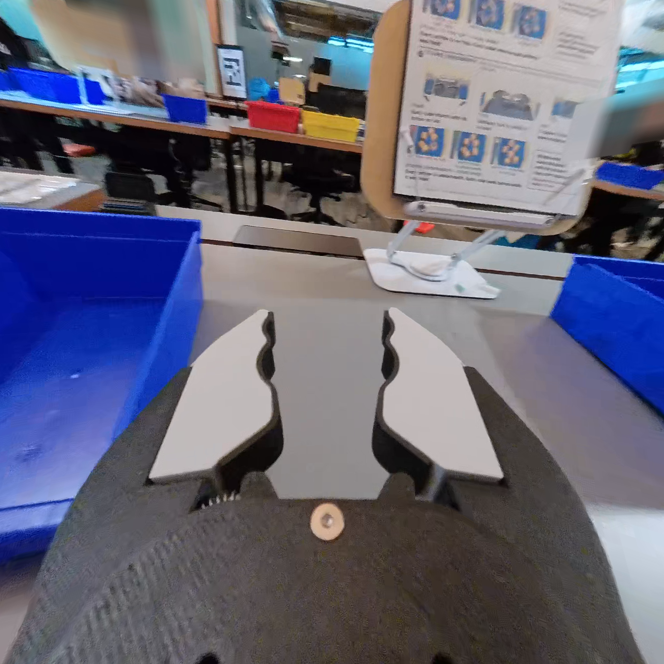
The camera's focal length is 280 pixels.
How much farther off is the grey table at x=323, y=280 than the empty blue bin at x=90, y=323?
The grey table at x=323, y=280 sits 15.3 cm further back.
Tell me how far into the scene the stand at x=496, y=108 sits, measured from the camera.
Roughly 35.4 cm from the viewpoint.
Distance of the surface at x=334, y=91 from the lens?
Around 209.9 cm.
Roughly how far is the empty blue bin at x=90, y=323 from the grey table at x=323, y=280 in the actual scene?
My estimate is 30.8 cm.
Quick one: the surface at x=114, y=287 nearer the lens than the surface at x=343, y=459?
No.
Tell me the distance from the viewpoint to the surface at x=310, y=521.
Approximately 5.1 cm.
